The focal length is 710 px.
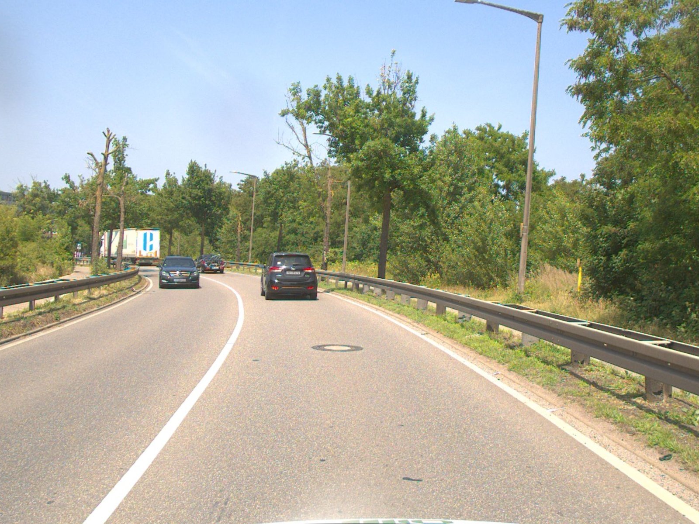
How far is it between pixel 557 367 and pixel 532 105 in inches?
557

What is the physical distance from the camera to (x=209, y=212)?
71.7m

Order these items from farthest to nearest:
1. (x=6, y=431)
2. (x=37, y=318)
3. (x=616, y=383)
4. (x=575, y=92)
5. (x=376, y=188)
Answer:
(x=376, y=188) → (x=37, y=318) → (x=575, y=92) → (x=616, y=383) → (x=6, y=431)

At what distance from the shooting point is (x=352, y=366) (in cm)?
968

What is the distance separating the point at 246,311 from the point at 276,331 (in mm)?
4887

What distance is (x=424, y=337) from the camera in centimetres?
1308

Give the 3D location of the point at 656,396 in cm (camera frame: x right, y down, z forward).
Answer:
(295, 124, 675)

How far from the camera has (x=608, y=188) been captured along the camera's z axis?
1703 centimetres

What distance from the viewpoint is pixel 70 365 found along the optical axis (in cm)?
976

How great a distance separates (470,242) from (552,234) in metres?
4.15

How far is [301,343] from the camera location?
39.7 ft

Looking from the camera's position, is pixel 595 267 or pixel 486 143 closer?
pixel 595 267

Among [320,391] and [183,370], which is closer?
[320,391]

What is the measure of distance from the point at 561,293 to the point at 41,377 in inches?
533

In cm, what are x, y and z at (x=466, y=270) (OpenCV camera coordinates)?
(552, 38, 3316)

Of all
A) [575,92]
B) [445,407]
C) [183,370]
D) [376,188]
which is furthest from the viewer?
[376,188]

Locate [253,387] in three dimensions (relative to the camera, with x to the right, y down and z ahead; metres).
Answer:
(-1.11, 1.39, 8.17)

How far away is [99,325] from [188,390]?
8.02 meters

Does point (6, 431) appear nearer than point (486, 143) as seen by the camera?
Yes

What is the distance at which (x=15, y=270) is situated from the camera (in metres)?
27.3

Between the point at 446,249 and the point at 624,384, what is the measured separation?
27.5 m

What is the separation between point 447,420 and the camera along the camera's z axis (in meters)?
6.56

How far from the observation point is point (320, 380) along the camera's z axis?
859 cm
